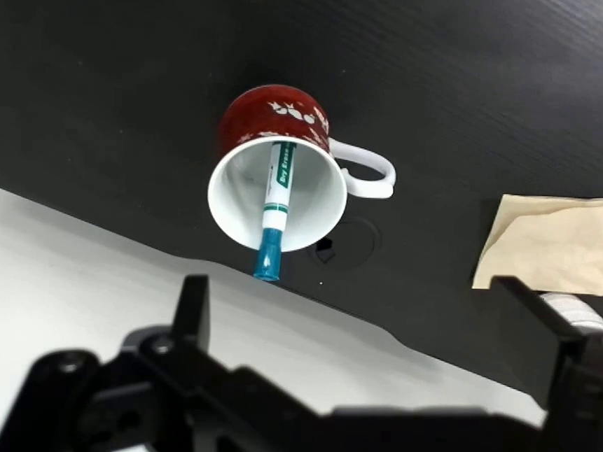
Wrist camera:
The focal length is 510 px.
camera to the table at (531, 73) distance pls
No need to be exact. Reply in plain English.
0.41 meters or so.
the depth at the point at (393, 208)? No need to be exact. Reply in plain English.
Approximately 0.48 meters.
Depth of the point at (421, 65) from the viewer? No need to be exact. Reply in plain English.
The camera is 0.40 meters from the point at (421, 65).
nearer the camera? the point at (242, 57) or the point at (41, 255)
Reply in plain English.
The point at (242, 57).
